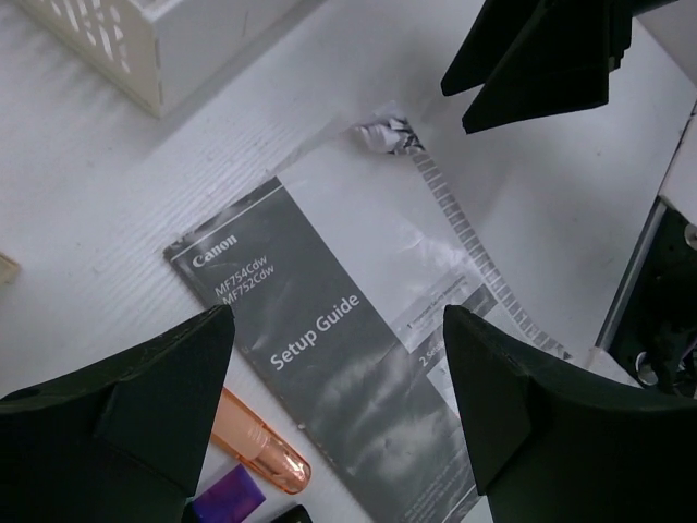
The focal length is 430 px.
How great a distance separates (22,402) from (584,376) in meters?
0.101

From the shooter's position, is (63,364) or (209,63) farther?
(209,63)

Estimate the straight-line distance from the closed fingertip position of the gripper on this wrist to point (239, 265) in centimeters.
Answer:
14.5

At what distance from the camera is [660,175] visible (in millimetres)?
466

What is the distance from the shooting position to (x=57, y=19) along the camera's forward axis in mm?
248

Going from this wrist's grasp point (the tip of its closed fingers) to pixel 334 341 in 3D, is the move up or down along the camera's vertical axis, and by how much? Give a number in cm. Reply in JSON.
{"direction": "down", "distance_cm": 3.4}

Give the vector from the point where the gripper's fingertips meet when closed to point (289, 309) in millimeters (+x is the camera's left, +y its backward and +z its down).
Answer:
(35, -133, 12)

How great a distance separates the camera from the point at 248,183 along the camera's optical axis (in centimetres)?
29.2

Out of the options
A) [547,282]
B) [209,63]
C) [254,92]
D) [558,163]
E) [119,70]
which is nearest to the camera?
[119,70]

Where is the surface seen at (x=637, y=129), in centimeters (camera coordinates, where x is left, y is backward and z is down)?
(-31.8, -46.8, -15.4)

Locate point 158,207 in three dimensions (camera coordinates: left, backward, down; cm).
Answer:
(12.1, -26.6, -3.8)

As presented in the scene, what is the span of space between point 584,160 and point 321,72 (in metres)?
0.276

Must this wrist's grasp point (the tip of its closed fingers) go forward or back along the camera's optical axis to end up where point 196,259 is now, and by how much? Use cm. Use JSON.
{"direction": "forward", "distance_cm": 11.8}

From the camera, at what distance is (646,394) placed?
71 mm

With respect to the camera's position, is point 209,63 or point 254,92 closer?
point 209,63

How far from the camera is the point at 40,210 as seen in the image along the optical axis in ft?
0.795

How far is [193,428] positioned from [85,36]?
0.811 ft

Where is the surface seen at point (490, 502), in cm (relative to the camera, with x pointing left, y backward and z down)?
(-3.3, -10.1, 5.6)

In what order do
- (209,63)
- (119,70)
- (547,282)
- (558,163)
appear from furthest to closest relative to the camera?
(558,163) → (547,282) → (209,63) → (119,70)

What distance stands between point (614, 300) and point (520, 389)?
1.258ft

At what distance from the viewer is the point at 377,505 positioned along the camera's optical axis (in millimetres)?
272

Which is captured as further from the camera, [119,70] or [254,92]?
[254,92]

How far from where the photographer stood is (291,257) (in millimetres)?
290

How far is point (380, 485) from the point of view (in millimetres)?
276

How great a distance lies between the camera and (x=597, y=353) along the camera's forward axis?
1.217ft

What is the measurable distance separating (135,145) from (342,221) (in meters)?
0.143

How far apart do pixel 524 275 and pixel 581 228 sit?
9.1 cm
